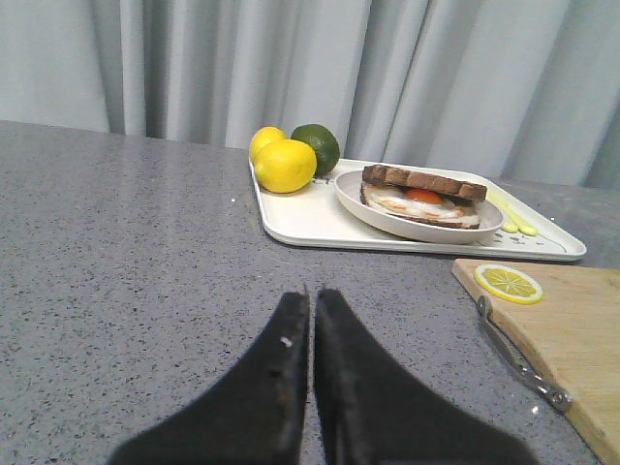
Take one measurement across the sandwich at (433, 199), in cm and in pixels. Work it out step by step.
Physical span ≈ 13.8 cm
Edge pixels: (362, 184), (476, 209)
Span in pixels = √((476 - 362)² + (209 - 184)²) = 117 px
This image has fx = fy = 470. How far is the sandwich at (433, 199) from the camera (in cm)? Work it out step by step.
Distance = focal length · physical span / span in pixels = 470 · 13.8 / 117 = 55.4 cm
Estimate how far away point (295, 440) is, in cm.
7.2
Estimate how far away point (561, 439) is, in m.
0.289
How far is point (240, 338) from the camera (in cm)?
32.5
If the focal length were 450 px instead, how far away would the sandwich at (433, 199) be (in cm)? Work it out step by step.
Distance = focal length · physical span / span in pixels = 450 · 13.8 / 117 = 53.1 cm
